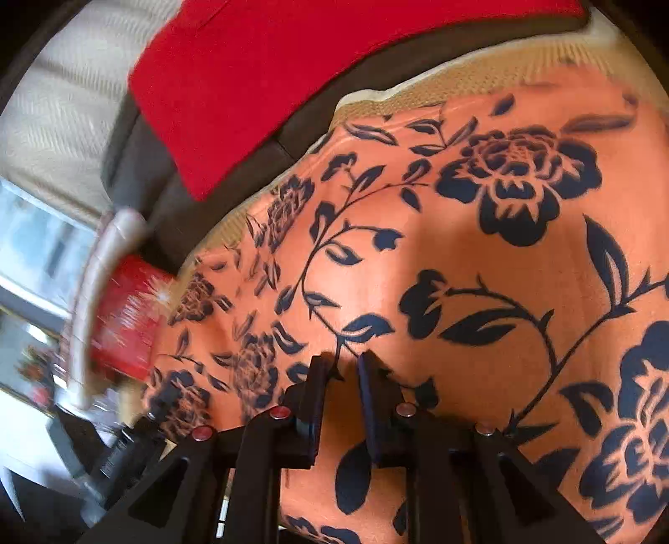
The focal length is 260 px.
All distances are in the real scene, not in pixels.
- How far is the spot at pixel x=442, y=295 away from the spot at pixel x=456, y=365?
- 2.7 centimeters
- depth from camera for the spot at pixel x=178, y=143
- 40.4 centimeters
- Please compute the straight-line distance between the spot at pixel x=332, y=162 and the spot at pixel x=178, y=143.
- 48.2 centimeters
- Guess how far the spot at pixel x=442, y=295 is from the lens.
- 9.4 centimeters
- If I'm looking through this camera, how far away is the spot at pixel x=500, y=316?
- 7.7 centimeters
- Which object, the spot at pixel x=358, y=204 or the spot at pixel x=152, y=340, has more distance to the camera?
- the spot at pixel x=152, y=340
- the spot at pixel x=456, y=365 vs the spot at pixel x=332, y=162, which is further away
- the spot at pixel x=332, y=162
